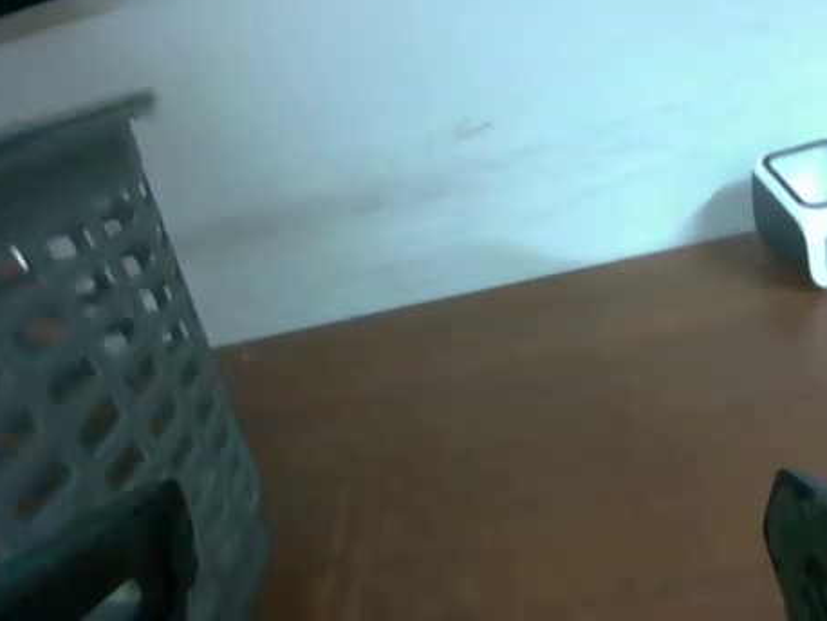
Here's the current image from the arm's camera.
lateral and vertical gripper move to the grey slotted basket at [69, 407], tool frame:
left 15.9 centimeters and down 6.4 centimeters
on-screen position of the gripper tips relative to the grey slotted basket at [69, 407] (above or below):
below
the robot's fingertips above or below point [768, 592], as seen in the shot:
above
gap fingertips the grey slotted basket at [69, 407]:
20.4 centimeters
